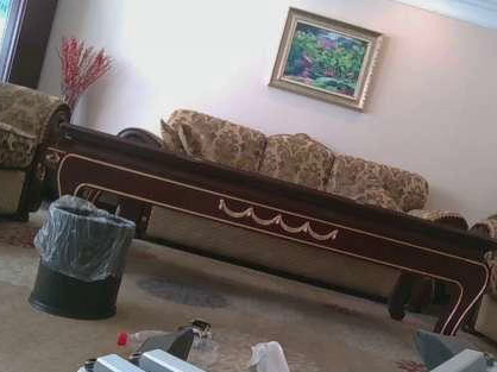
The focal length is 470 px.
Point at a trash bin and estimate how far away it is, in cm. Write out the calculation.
Pixel: (82, 240)
Edges: (37, 249), (122, 270)
Size in pixels = sqrt((122 - 37)^2 + (270 - 249)^2) = 88 px
Actual size: about 21.7 cm
Distance from the camera = focal length * actual size / size in pixels = 470 * 21.7 / 88 = 115.9 cm
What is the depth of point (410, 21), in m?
3.730
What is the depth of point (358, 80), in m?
3.735
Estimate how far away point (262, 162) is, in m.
3.481
